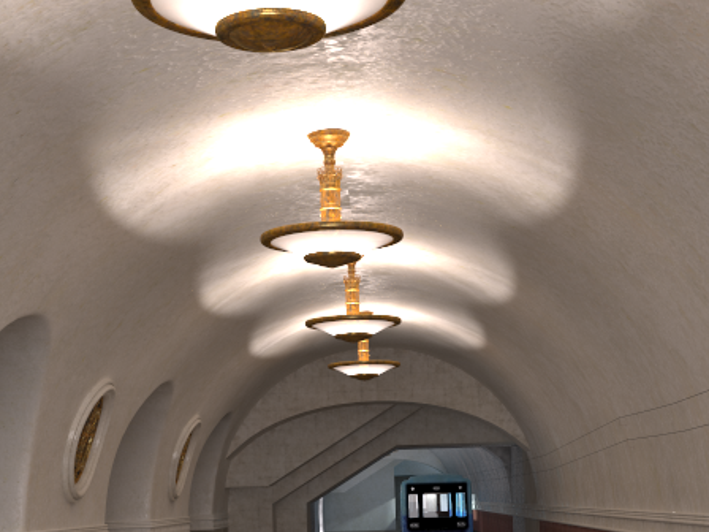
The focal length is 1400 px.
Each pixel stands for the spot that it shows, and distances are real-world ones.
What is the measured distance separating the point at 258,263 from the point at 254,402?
32.3ft

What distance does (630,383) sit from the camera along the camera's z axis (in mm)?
13052

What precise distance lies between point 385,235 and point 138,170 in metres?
1.74

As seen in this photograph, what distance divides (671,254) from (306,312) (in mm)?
9646

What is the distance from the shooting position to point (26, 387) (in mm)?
11294

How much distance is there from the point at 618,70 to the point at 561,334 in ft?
25.1

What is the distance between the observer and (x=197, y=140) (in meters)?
9.47

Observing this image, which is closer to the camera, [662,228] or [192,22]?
[192,22]

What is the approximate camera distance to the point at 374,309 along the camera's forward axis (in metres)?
19.3

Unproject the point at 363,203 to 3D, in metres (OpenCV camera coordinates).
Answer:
(0.07, -0.54, 12.40)

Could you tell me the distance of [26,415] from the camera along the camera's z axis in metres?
11.4

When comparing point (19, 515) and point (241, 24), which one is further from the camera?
point (19, 515)

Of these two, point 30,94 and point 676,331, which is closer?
point 30,94

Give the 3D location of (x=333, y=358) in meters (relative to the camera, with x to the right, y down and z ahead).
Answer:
(-0.37, 1.60, 24.21)

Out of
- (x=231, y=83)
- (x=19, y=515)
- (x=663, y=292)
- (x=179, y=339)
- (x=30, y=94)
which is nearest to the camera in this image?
(x=30, y=94)

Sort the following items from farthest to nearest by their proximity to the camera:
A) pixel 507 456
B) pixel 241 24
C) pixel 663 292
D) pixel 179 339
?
pixel 507 456
pixel 179 339
pixel 663 292
pixel 241 24

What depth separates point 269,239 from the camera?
32.0 ft

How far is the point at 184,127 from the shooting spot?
9094 millimetres

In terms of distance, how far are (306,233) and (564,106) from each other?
2.13 metres

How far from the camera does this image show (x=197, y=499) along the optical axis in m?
23.3

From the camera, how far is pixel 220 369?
18660mm

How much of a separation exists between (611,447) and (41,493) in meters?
6.52

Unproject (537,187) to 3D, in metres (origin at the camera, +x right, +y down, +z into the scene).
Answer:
(1.31, -0.56, 10.25)
